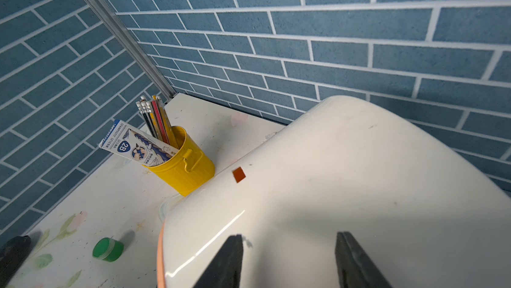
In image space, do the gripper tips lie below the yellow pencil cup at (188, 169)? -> Yes
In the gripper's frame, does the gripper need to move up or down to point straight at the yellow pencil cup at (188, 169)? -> down
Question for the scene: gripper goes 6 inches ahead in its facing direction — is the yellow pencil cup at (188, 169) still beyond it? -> Yes
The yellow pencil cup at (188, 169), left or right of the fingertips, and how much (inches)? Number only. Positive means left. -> +7.3
